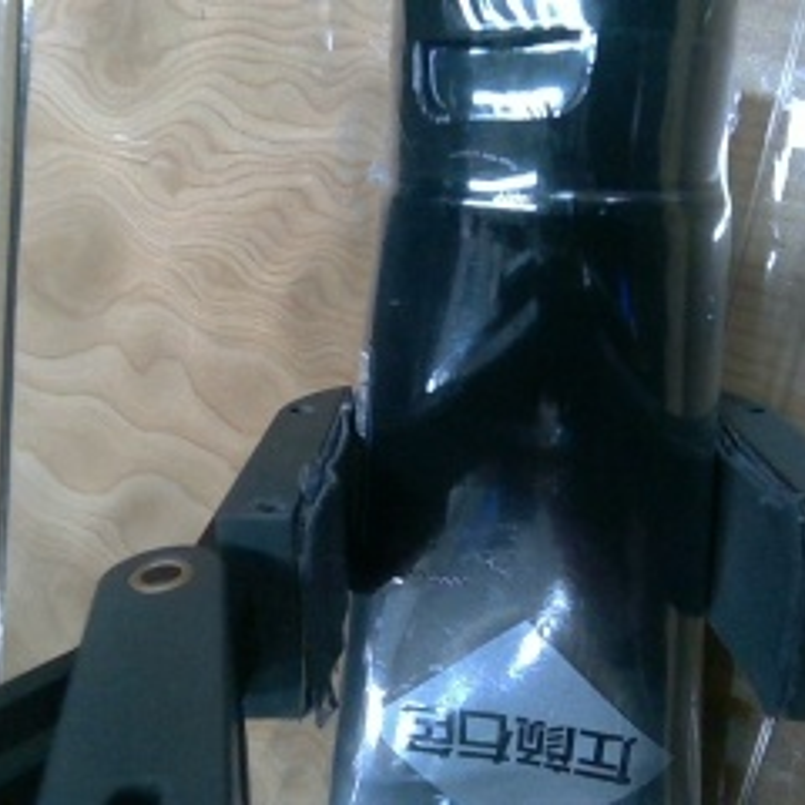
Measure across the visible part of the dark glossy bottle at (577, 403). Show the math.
Physical size ≈ 4.0 cm
Edge pixels: (360, 389), (712, 413)
Size in pixels = sqrt((712 - 360)^2 + (413 - 389)^2) = 353 px
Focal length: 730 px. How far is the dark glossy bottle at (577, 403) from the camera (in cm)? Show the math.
Depth = focal length * physical size / size in pixels = 730 * 4.0 / 353 = 8.3 cm
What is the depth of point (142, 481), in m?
0.18
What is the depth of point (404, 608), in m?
0.08
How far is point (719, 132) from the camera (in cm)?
7.8
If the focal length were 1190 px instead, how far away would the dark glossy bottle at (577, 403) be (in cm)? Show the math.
Depth = focal length * physical size / size in pixels = 1190 * 4.0 / 353 = 13.5 cm
